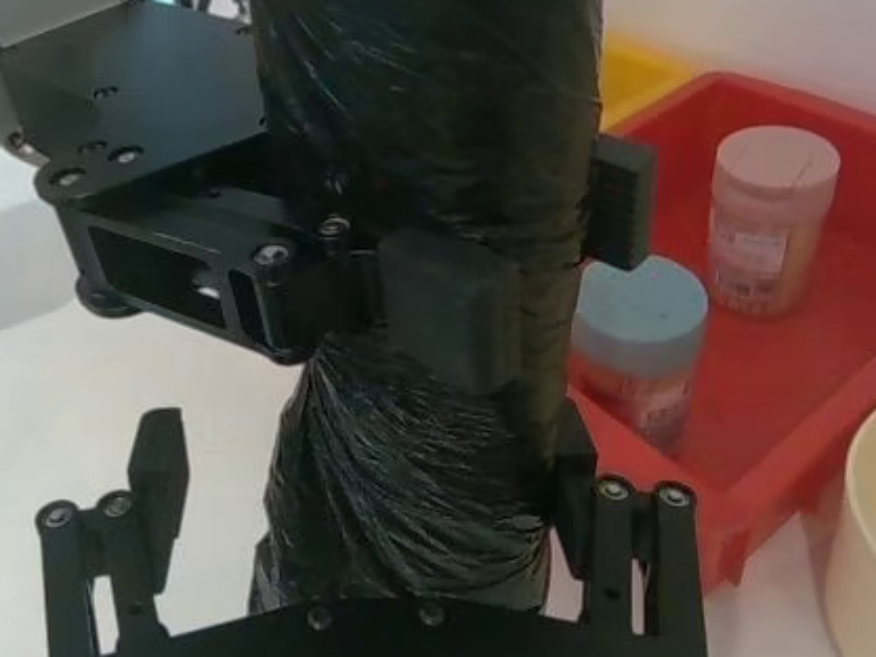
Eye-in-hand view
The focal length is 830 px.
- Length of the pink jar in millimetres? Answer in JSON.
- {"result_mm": 89}
